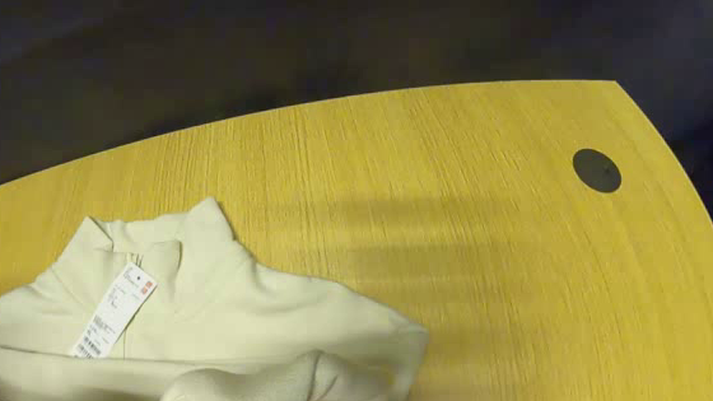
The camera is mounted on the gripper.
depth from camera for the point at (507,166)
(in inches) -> Maybe 15.7 inches.
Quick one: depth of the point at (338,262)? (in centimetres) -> It's 33.9 centimetres away.
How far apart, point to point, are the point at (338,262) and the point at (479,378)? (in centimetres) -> Estimated: 15.9 centimetres.
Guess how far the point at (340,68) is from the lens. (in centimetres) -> Depth: 40.9 centimetres.
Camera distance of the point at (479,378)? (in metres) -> Roughly 0.274 metres.
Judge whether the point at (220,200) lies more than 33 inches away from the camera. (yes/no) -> no
